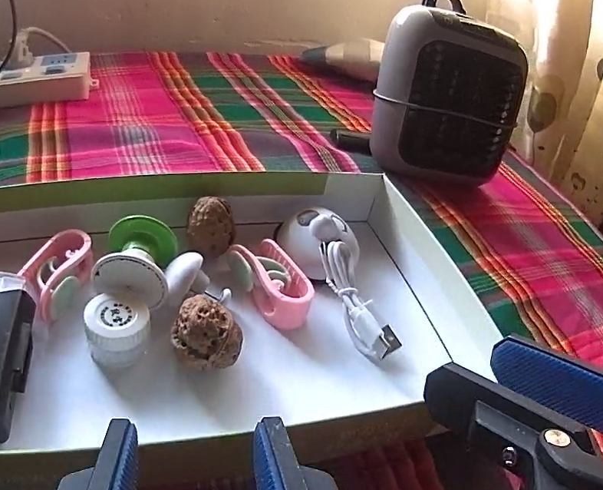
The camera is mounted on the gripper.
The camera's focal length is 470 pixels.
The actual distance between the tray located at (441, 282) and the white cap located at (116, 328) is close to 157 mm.
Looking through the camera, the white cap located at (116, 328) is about 169 mm away.
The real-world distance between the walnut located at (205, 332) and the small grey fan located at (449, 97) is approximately 253 mm.
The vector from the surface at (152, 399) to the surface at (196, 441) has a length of 52 mm.
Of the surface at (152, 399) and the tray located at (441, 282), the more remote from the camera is the tray located at (441, 282).
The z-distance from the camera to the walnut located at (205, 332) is 170 mm.
